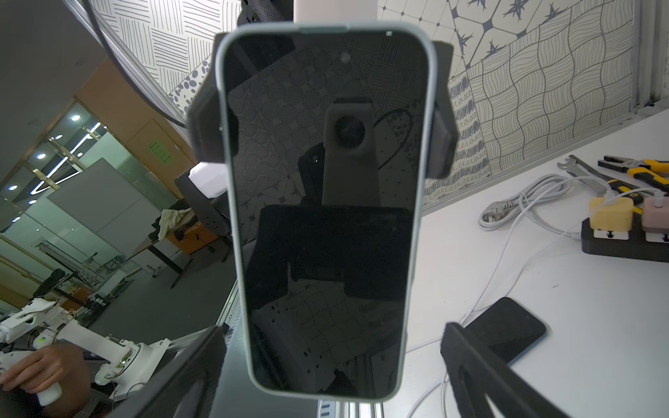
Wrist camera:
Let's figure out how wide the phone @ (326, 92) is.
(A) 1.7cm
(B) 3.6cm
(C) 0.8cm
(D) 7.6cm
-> D
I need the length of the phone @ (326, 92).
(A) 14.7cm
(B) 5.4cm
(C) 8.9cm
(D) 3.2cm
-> A
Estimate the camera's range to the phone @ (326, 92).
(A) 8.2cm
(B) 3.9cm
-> A
